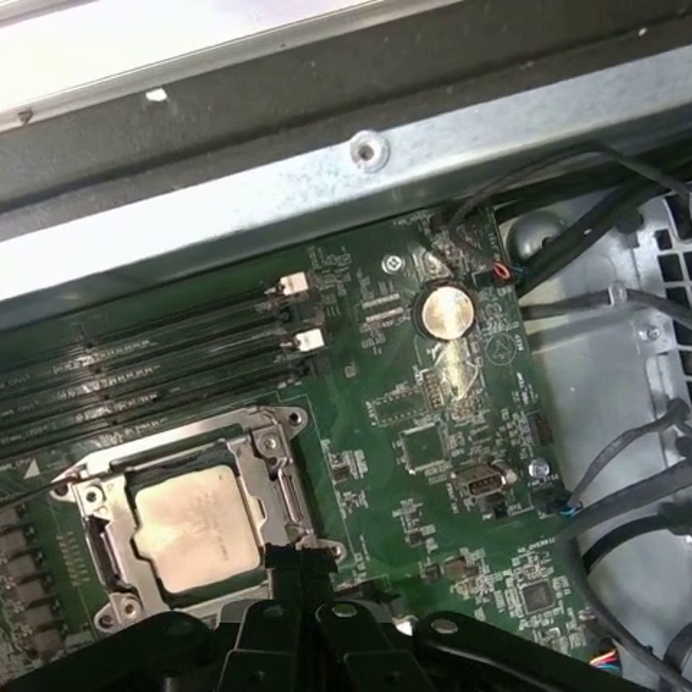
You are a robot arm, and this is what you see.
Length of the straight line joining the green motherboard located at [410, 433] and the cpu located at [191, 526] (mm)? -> 93 mm
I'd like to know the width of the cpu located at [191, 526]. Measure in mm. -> 45 mm
